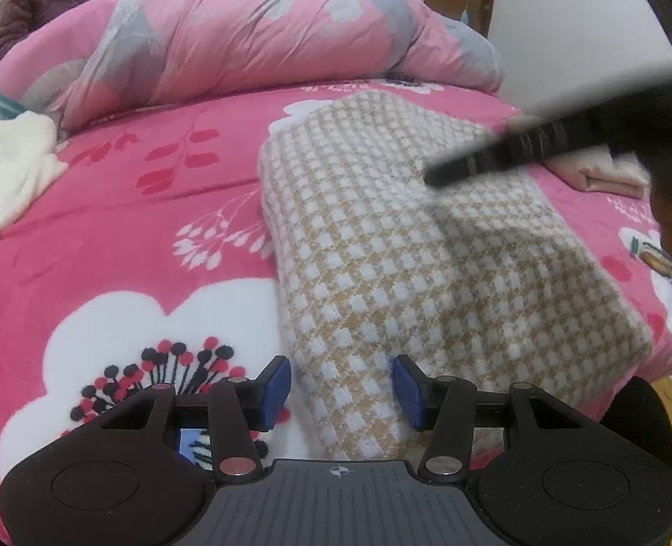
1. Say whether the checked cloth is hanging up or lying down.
The checked cloth is lying down on the bed.
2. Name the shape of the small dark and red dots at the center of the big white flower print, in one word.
Round
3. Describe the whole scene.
A beige and white checked cloth item lies on a bed with a bright pink sheet printed with white flowers and red leaves. A bunched pink and grey bedding item is at the back, with pale cloth at the left and right sides. Black gripper parts with blue tips are in the foreground, and a blurry dark object reaches in from the right.
4. Report the point-to-point distance between the pink flowered blanket at (121, 210) and the checked knit garment at (433, 257). No need to be exact.
31 cm
